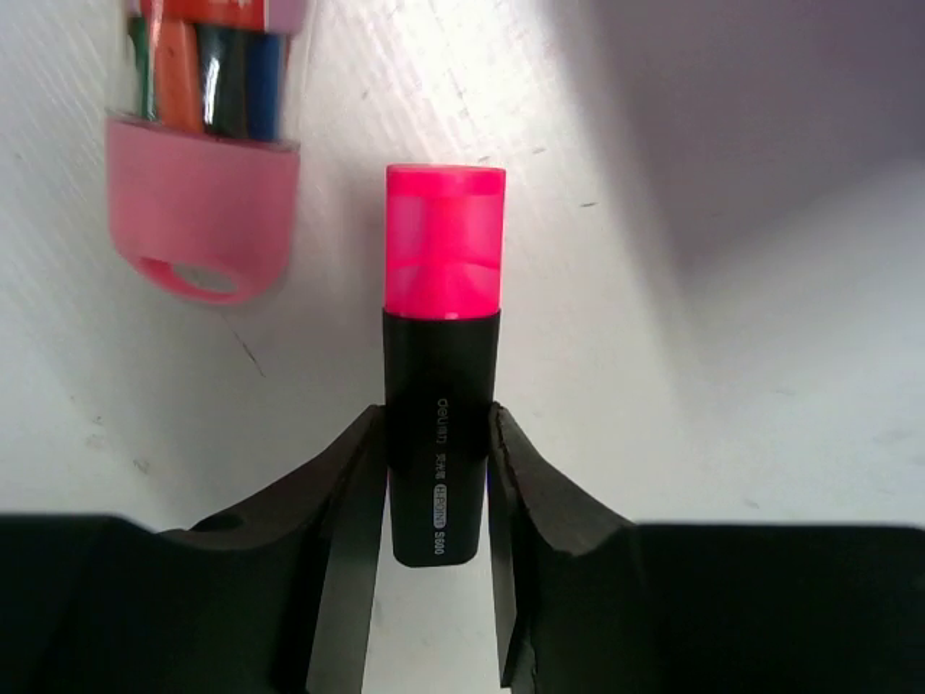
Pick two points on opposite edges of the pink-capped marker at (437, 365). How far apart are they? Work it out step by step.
Real span ≈ 2.6 cm
Opposite edges: (387, 364), (495, 368)
Span in the image = √((495 − 387)² + (368 − 364)²) = 108 px
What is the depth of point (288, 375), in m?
0.180
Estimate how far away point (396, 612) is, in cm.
22.2
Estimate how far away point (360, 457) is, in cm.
10.7
